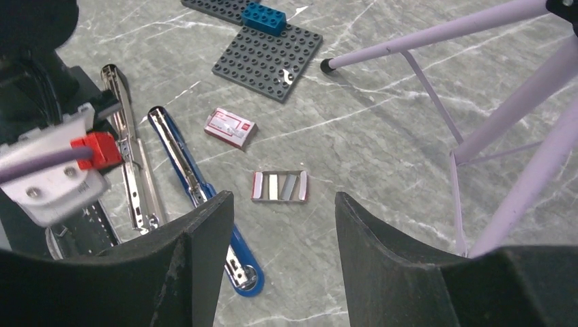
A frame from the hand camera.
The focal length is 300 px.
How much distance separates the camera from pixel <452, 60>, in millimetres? 421 millimetres
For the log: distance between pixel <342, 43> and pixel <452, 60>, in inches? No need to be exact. 6 inches
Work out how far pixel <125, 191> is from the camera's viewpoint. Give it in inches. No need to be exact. 16 inches
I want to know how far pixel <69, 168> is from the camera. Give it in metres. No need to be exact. 0.17 metres
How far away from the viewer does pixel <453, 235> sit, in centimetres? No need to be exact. 34 centimetres
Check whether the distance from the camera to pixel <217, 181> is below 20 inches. Yes
